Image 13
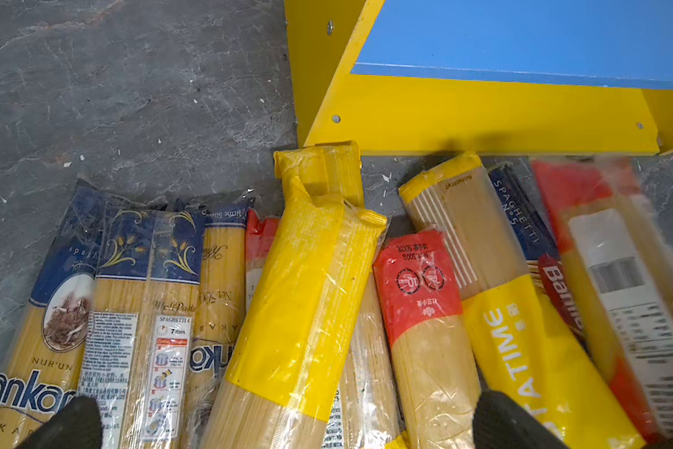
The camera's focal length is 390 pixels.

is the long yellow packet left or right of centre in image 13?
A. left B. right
B

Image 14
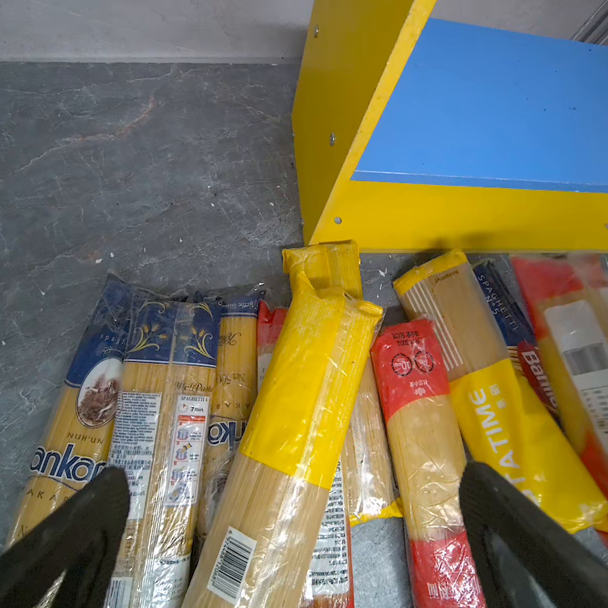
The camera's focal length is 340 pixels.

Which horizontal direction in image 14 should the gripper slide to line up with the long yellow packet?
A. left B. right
B

